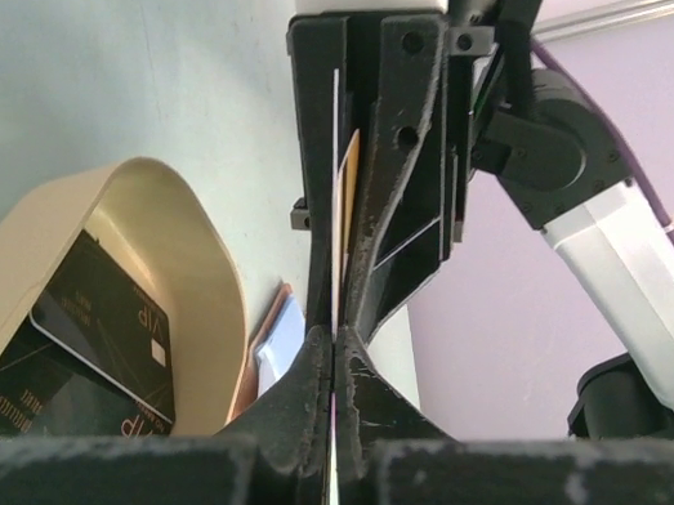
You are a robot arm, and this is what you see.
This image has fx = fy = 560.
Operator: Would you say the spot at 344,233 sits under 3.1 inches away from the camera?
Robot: Nope.
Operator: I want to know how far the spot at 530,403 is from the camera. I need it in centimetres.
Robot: Roughly 87.3 centimetres.
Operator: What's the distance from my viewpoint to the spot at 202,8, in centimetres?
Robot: Roughly 35.6 centimetres.
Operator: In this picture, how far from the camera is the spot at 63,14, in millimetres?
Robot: Roughly 230 millimetres.
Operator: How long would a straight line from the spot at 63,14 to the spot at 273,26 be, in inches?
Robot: Roughly 11.1 inches.
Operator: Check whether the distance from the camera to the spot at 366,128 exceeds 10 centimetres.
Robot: Yep.
